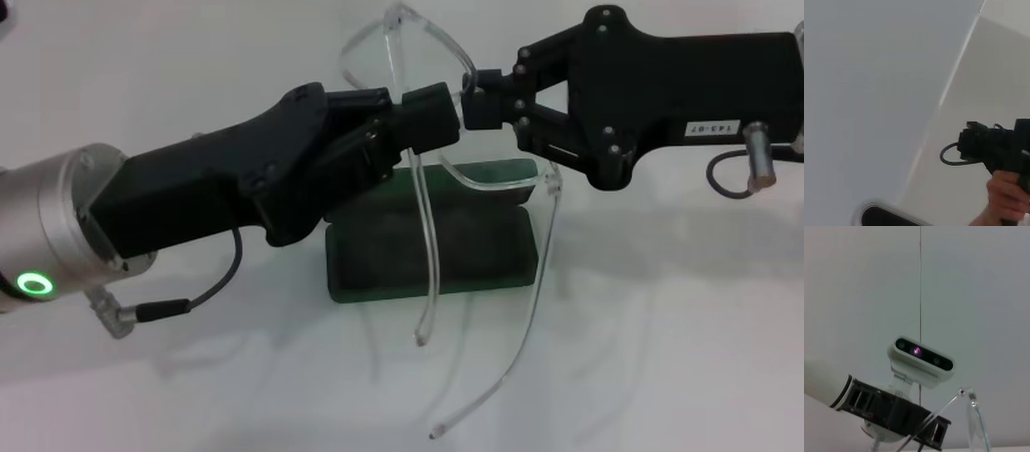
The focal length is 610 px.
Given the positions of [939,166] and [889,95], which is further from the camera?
[939,166]

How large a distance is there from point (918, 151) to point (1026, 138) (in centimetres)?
19.5

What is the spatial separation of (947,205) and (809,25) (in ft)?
3.201

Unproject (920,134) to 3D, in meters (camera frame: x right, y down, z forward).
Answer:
(0.005, 0.029, 0.800)

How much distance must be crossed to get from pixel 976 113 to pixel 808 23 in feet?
3.371

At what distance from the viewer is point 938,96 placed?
81.9 centimetres

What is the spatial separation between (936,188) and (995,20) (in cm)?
56.1

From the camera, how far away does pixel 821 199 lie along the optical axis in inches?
30.10

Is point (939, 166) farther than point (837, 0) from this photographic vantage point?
Yes

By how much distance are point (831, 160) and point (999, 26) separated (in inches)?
47.94

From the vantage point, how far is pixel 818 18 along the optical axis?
831 mm

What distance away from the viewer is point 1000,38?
188.1cm

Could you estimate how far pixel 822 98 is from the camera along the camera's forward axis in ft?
2.619

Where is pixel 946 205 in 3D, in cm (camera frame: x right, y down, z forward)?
(7.8, 25.2, 169.8)

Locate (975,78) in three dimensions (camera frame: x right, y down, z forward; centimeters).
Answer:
(17.2, -10.2, 183.1)

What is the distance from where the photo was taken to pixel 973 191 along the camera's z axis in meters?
1.717

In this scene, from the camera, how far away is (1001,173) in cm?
91.1

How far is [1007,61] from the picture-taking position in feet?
6.097

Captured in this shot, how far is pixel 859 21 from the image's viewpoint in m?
0.837

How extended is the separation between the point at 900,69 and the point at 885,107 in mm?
57

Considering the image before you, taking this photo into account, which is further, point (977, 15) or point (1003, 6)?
point (1003, 6)
